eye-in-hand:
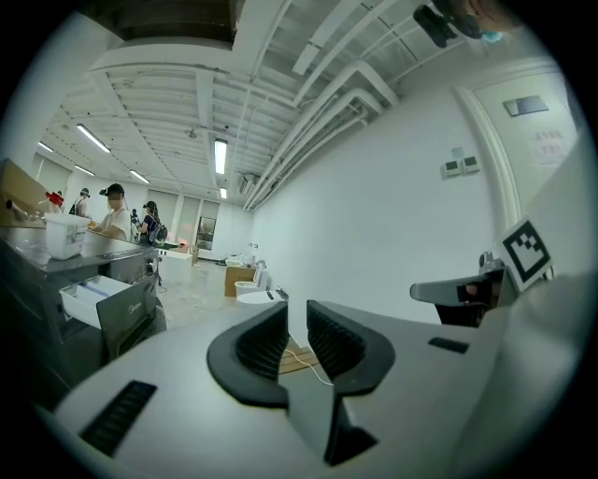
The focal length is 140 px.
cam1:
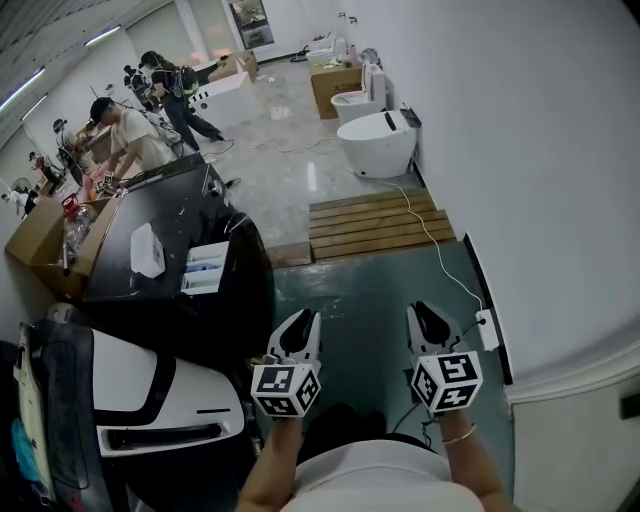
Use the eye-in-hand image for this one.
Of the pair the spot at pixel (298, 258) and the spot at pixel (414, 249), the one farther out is the spot at pixel (298, 258).
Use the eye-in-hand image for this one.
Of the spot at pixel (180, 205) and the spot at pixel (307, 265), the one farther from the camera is the spot at pixel (180, 205).
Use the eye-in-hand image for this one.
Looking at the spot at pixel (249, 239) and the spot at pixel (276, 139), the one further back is the spot at pixel (249, 239).
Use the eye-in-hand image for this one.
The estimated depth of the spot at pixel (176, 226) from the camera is 14.1 feet.
